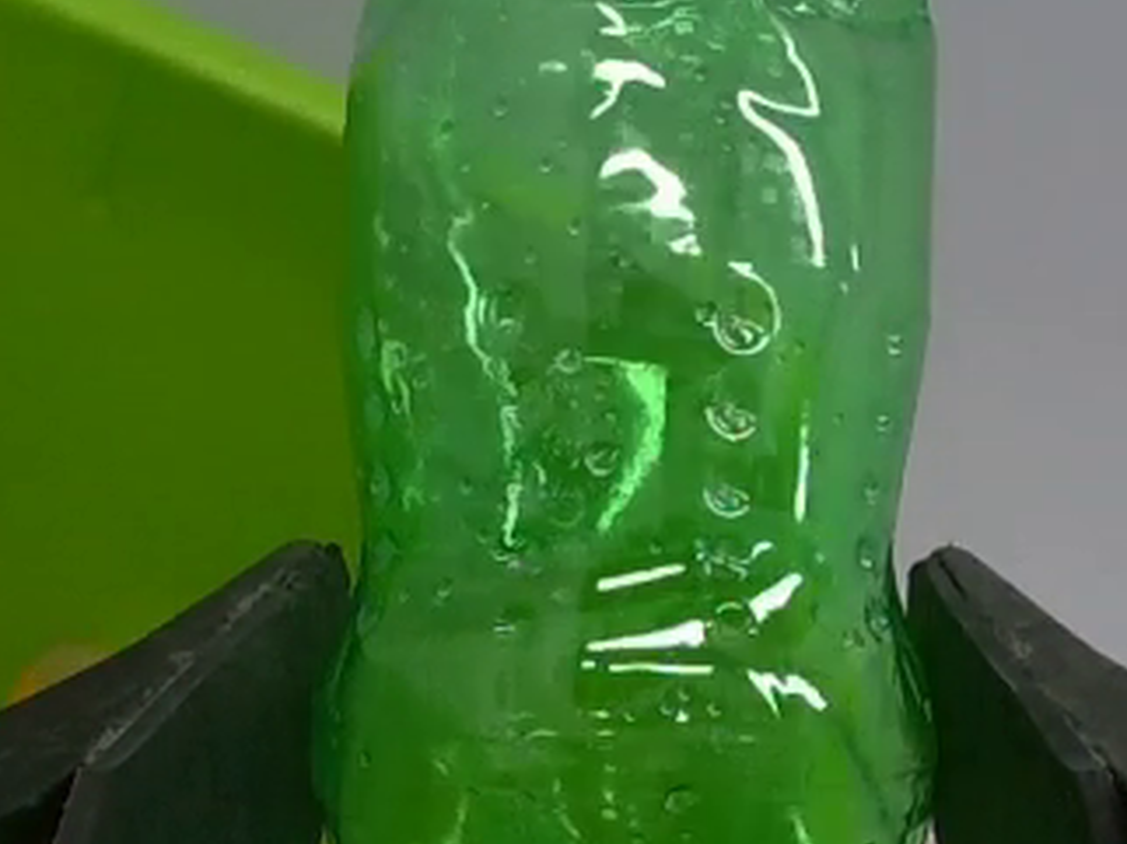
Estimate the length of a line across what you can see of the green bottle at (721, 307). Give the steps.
Actual size ≈ 5.5 cm
Edge pixels: (353, 306), (927, 309)
Apparent size = √((927 − 353)² + (309 − 306)²) = 574 px
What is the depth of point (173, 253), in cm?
32.8
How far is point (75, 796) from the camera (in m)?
0.084
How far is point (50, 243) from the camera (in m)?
0.326
